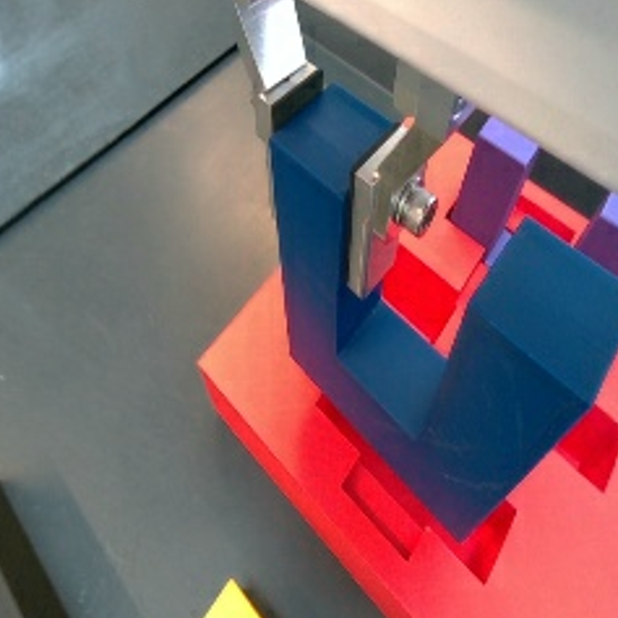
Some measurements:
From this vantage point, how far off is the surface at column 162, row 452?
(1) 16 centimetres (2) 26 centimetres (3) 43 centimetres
2
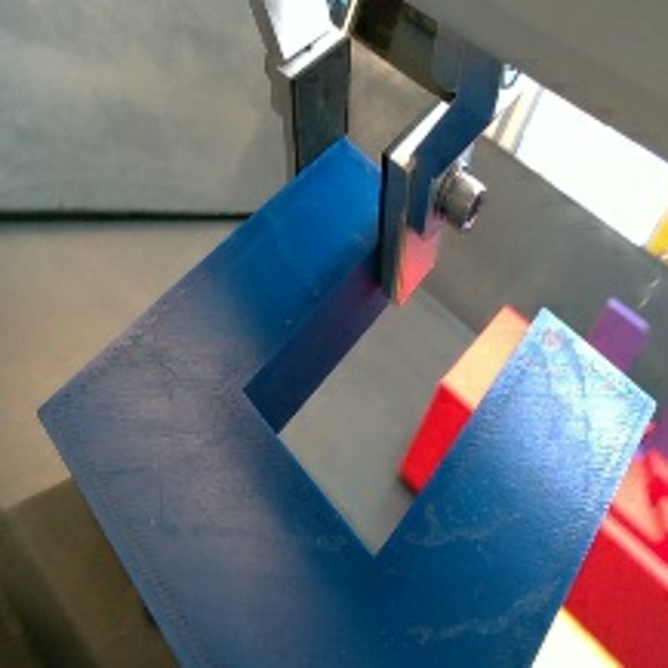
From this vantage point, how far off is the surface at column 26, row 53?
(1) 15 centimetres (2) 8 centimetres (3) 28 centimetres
3
